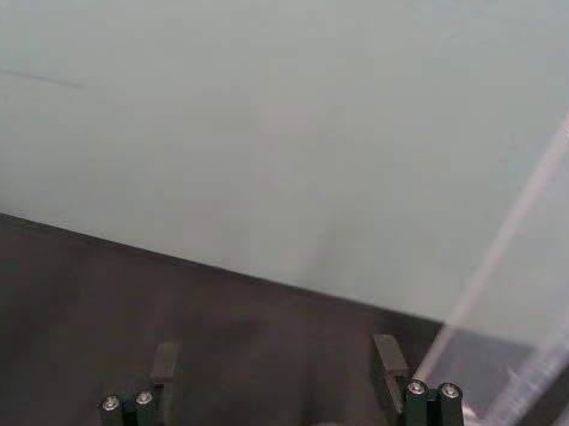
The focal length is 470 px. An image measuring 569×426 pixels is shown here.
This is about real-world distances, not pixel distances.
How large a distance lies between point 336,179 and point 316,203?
0.040m

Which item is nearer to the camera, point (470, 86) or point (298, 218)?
point (470, 86)

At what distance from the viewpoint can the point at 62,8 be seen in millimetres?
362

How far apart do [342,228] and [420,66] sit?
191mm

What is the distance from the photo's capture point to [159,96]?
1.332ft

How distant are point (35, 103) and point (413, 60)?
35.3cm

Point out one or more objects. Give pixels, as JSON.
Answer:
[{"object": "tall acrylic pipette rack", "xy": [546, 300]}]

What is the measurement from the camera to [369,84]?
35.5cm

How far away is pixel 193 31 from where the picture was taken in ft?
1.160

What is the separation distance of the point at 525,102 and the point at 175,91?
0.274 metres

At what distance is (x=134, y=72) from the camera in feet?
1.291

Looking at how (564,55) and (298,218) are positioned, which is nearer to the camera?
(564,55)

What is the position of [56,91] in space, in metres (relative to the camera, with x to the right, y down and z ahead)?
(-0.215, -0.115, 0.427)

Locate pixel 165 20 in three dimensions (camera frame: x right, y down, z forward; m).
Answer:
(-0.092, -0.149, 0.351)

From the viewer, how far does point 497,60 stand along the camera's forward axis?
0.321 meters

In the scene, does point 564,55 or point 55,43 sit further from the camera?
point 55,43

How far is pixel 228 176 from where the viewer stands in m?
0.460

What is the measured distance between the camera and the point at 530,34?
0.998ft
